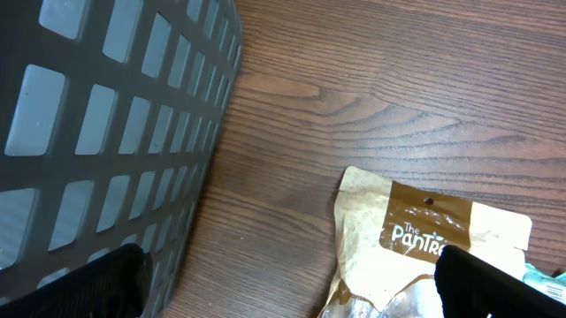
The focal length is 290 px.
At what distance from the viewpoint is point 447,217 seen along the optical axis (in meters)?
0.243

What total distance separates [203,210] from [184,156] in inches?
4.01

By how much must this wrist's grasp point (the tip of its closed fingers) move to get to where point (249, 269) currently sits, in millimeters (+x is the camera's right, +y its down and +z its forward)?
(-34, 78, 195)

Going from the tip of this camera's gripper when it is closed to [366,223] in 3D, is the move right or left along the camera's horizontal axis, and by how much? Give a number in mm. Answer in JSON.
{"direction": "right", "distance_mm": 71}

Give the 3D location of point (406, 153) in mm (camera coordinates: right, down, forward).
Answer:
(114, -6, 266)

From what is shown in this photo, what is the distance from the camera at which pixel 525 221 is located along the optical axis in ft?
0.773

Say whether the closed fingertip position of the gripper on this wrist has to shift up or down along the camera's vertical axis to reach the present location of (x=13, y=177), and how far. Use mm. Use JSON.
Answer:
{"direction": "up", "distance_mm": 28}

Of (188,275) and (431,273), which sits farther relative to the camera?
(188,275)

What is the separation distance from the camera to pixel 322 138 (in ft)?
0.911

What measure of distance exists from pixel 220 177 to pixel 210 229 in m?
0.054

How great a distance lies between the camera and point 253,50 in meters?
0.287

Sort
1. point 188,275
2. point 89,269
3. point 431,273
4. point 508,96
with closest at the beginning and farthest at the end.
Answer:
1. point 89,269
2. point 431,273
3. point 508,96
4. point 188,275

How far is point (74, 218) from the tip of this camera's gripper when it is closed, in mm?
84

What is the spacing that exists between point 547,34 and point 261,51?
25.5 cm

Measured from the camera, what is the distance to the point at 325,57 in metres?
0.277

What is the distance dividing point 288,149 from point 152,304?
0.181 metres

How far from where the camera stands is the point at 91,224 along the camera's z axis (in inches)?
4.90

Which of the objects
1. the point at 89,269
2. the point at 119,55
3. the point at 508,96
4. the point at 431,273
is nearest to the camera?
the point at 89,269

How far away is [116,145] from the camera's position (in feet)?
0.410

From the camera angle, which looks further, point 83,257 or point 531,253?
point 531,253

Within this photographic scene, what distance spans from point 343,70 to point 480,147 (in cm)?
14.3

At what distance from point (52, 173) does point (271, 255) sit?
0.221 metres

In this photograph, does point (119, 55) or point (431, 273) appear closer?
point (119, 55)

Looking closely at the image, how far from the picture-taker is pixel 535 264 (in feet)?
0.822

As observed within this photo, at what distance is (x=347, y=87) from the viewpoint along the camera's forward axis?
0.274m

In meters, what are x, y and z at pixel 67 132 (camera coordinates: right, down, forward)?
(-0.073, -0.009, 0.096)

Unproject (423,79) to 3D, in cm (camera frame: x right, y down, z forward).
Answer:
(12.8, -7.4, 26.3)
